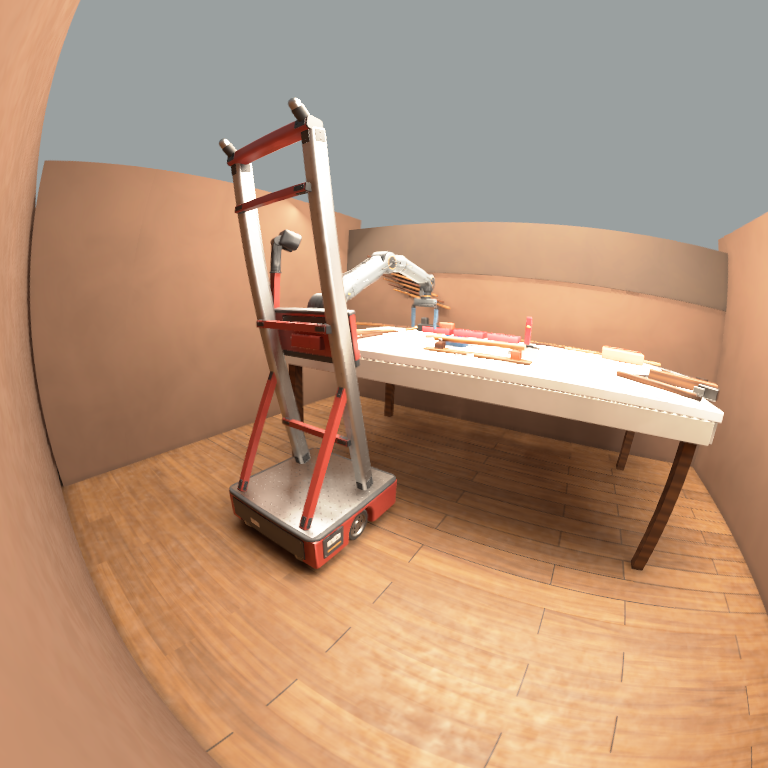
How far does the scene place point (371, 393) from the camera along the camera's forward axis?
10.925 feet

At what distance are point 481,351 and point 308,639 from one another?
1.448 meters

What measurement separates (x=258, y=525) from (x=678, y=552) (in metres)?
1.968

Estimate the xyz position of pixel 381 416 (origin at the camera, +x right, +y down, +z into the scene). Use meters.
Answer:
(-0.022, 0.281, 2.854)

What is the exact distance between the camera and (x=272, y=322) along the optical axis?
1.172m

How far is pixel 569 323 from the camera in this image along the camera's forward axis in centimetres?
222.7

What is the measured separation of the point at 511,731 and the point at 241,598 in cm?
95.6

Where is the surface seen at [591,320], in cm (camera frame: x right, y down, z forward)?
(156.0, -47.7, 212.8)

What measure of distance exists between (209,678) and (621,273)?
309.3cm

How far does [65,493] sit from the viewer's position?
3.892 ft

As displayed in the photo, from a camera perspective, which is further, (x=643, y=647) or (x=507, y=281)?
(x=507, y=281)

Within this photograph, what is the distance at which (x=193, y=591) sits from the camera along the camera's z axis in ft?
2.935

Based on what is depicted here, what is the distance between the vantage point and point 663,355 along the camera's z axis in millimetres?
1854

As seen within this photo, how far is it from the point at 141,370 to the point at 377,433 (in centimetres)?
172.2

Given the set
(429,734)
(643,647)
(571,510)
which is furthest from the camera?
(571,510)

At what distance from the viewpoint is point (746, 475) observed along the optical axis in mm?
1009

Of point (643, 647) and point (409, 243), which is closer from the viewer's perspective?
point (643, 647)

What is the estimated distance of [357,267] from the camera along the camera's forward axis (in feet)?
4.619

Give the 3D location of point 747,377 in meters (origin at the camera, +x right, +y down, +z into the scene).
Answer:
(2.258, -0.040, 1.162)

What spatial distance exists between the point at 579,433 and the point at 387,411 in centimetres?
162.9

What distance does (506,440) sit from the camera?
95.36 inches

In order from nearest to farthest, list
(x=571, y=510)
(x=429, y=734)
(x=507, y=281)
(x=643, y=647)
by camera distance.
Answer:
1. (x=429, y=734)
2. (x=643, y=647)
3. (x=571, y=510)
4. (x=507, y=281)

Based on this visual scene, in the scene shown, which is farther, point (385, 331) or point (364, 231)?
point (364, 231)
